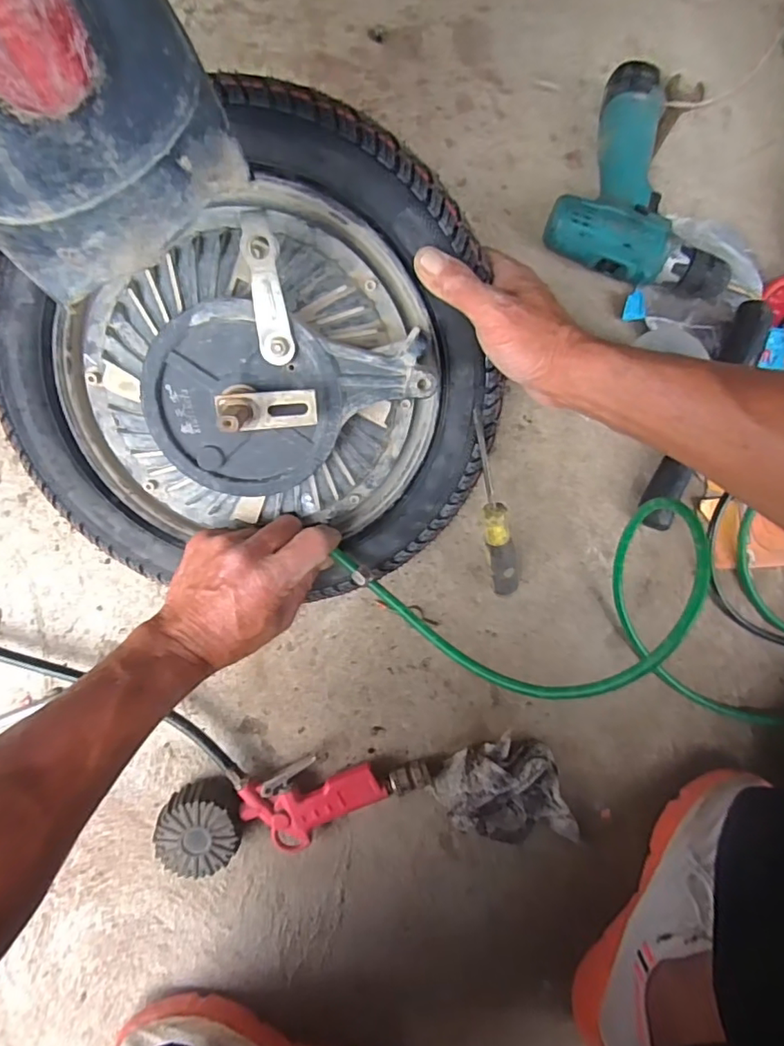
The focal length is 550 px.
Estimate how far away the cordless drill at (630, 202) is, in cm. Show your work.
Edge pixels: (636, 59), (636, 287)
Physical size ≈ 22.8 cm
Apparent size = 287 - 59 = 228 px
Distance = focal length · physical size / apparent size = 550 · 22.8 / 228 = 55.0 cm
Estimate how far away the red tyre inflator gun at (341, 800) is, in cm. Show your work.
Edge pixels: (240, 814), (432, 782)
Physical size ≈ 17.5 cm
Apparent size = √((432 - 240)² + (814 - 782)²) = 195 px
Distance = focal length · physical size / apparent size = 550 · 17.5 / 195 = 49.4 cm
